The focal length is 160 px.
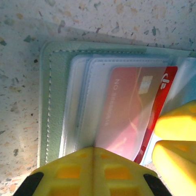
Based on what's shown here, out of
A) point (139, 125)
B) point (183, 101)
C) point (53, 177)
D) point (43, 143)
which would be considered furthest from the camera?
point (183, 101)

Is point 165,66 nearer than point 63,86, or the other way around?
point 63,86

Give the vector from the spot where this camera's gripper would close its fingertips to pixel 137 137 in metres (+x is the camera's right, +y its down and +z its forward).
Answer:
(0.031, -0.007, 0.020)

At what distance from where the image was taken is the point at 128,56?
81 millimetres

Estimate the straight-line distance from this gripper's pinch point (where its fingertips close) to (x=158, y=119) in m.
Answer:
0.06

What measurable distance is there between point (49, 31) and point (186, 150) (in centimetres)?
8.5

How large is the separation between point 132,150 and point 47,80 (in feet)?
0.27

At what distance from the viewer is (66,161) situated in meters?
0.07

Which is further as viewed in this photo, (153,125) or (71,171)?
(153,125)

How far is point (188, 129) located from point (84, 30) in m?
0.10

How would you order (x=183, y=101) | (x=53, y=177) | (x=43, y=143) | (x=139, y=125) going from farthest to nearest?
(x=183, y=101) > (x=139, y=125) > (x=43, y=143) > (x=53, y=177)

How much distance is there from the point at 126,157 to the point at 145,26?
0.286ft

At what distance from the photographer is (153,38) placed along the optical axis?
0.09 meters

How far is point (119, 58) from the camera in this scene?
3.01 inches

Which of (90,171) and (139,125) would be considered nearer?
(90,171)

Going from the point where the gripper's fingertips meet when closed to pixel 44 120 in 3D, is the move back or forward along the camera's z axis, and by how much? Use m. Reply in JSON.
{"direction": "back", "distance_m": 0.018}

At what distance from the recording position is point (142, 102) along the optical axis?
9.9 cm

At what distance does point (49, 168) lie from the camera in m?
0.07

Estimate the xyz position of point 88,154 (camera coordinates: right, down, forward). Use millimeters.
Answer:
(-5, 28, 79)

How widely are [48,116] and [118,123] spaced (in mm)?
42

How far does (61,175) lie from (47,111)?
0.03 m

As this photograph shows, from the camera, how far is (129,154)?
0.385ft

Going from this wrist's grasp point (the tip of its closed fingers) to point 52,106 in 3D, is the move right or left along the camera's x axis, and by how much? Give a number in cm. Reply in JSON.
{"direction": "left", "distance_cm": 1.8}

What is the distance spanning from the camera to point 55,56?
0.07 metres

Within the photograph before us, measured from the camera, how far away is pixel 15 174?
8.1 cm

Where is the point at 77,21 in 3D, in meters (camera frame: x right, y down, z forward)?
(-0.008, -0.031, 0.065)

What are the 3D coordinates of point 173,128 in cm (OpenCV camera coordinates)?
(5.3, 2.2, 11.5)
